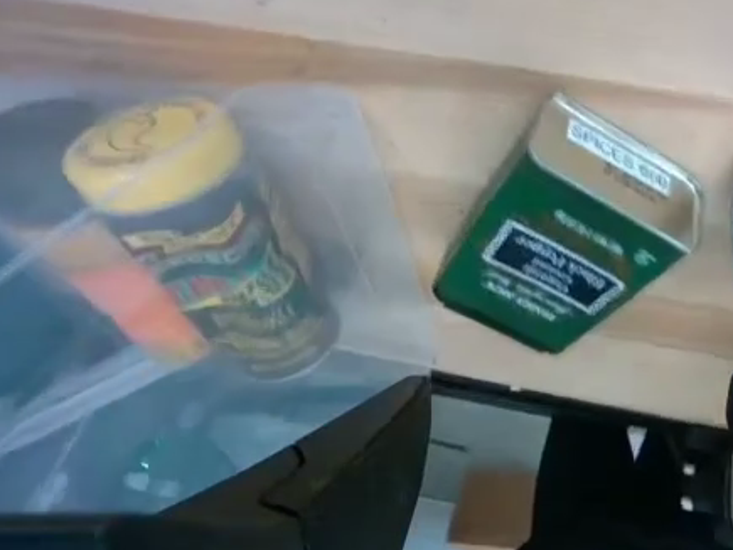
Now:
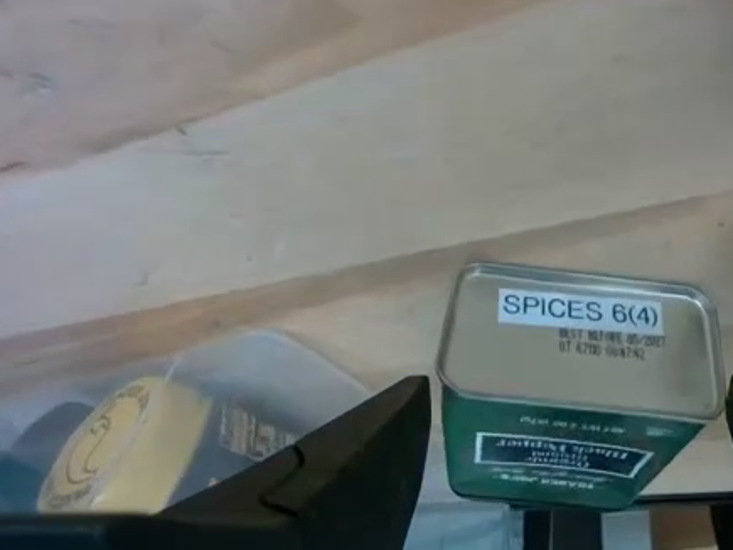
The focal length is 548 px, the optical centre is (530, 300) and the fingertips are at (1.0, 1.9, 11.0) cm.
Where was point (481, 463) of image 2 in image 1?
[486, 260]
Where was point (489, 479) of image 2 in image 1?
[477, 286]
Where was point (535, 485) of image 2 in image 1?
[509, 303]
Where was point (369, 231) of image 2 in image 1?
[497, 34]
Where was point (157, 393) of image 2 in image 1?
[215, 117]
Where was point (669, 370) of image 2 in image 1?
[668, 218]
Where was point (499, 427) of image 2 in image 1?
[532, 219]
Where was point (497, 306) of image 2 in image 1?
[567, 128]
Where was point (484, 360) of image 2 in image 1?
[552, 156]
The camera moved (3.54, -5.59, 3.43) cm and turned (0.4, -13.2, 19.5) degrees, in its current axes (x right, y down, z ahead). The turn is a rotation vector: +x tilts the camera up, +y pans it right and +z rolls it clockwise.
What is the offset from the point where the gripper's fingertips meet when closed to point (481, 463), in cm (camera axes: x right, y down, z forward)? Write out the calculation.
In image 1: (486, 260)
Lens distortion: small
With the camera's turn undone = (486, 260) rotated by (-0.4, 13.2, -19.5) degrees = (600, 259)
Shift in y = 259 - 463 = -204 px
Pixels from centre = 259 - 300 = -41 px
Depth = (focal length × move down - pixels from centre × move ahead) / shift = (548 × (-5.59) - (-41) × 3.43) / (-204) = (-3063.32 - (-140.63)) / (-204) = -2922.69 / (-204) = 14.3 cm
Right of the camera = (x - centre x) × depth / focal length = (481 - 530) × 14.3 / 548 = -1.3 cm
Down from the camera = (y - centre y) × depth / focal length = (463 - 300) × 14.3 / 548 = 4.3 cm
From the fingertips = (right, down, depth) - fingertips = (-1.3, 4.3, 14.3) - (1.0, 1.9, 11.0) = (-2.3, 2.4, 3.3) cm
Between the fingers? no
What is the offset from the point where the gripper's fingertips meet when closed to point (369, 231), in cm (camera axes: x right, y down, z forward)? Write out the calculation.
In image 1: (497, 34)
Lens distortion: small
With the camera's turn undone = (497, 34) rotated by (-0.4, 13.2, -19.5) degrees = (535, 45)
Shift in y = 45 - 231 = -186 px
Pixels from centre = 45 - 300 = -255 px
Depth = (focal length × move down - pixels from centre × move ahead) / shift = (548 × (-5.59) - (-255) × 3.43) / (-186) = (-3063.32 - (-874.65)) / (-186) = -2188.67 / (-186) = 11.8 cm
Right of the camera = (x - centre x) × depth / focal length = (369 - 530) × 11.8 / 548 = -3.5 cm
Down from the camera = (y - centre y) × depth / focal length = (231 - 300) × 11.8 / 548 = -1.5 cm
From the fingertips = (right, down, depth) - fingertips = (-3.5, -1.5, 11.8) - (1.0, 1.9, 11.0) = (-4.5, -3.4, 0.8) cm
Between the fingers? no
